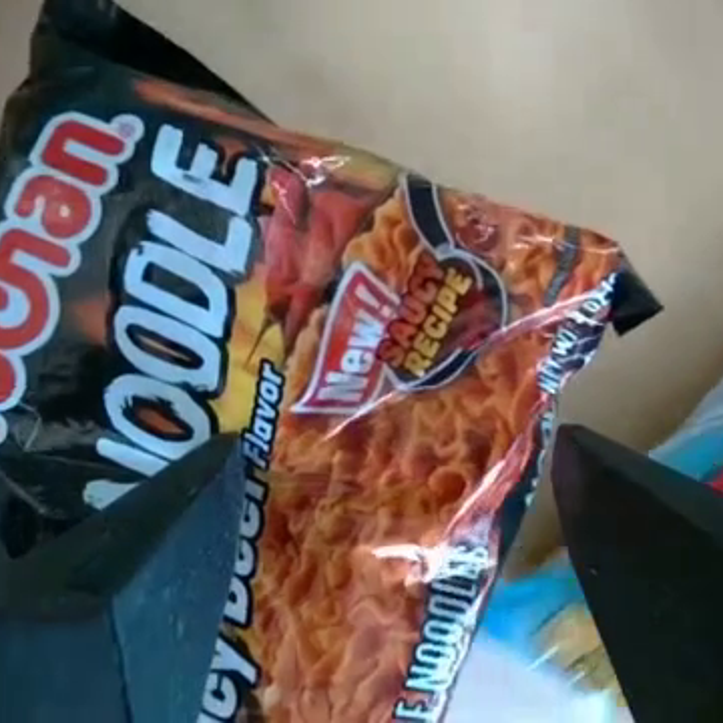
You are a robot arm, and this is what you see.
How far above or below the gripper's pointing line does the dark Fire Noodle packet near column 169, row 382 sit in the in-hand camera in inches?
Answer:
0.8 inches up
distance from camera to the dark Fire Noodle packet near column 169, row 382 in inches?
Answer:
3.6 inches
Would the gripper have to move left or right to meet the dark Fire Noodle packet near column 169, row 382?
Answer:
left
